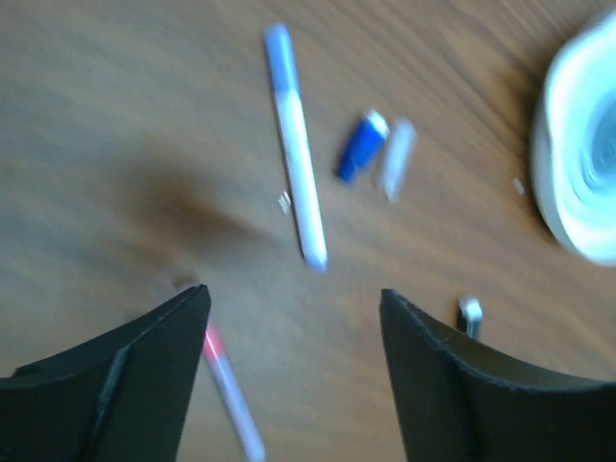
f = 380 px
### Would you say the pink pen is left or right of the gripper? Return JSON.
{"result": "left"}

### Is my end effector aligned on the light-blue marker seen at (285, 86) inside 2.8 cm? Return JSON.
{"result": false}

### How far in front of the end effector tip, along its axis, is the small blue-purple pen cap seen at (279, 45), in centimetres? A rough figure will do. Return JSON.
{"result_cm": 11}

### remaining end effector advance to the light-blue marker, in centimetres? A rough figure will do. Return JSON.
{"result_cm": 10}

